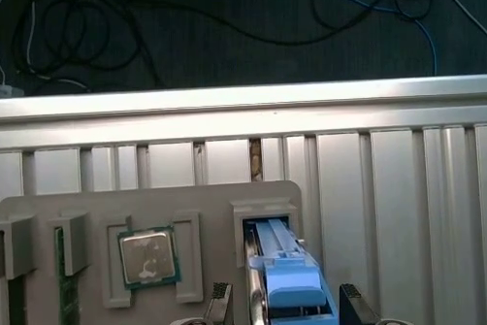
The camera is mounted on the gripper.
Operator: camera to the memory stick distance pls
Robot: The camera is separated from the memory stick by 24.3 centimeters.
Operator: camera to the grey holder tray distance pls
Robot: The camera is separated from the grey holder tray by 25.8 centimeters.
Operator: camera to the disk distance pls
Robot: The camera is separated from the disk by 11.8 centimeters.
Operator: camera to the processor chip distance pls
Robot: The camera is separated from the processor chip by 24.9 centimeters.
